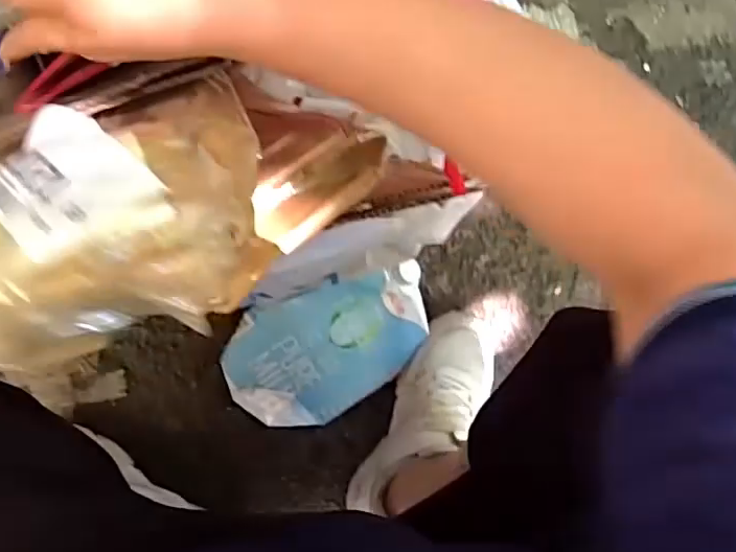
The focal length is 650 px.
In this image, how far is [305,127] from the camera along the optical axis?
300 mm

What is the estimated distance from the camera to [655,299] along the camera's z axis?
0.216 meters

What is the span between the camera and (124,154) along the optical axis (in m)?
0.162

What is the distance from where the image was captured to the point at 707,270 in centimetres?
21.8

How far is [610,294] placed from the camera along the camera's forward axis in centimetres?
21.8

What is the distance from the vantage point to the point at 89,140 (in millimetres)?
165

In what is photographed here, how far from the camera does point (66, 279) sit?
0.142 meters

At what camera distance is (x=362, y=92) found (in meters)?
0.231

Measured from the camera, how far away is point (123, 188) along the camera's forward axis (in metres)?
0.154
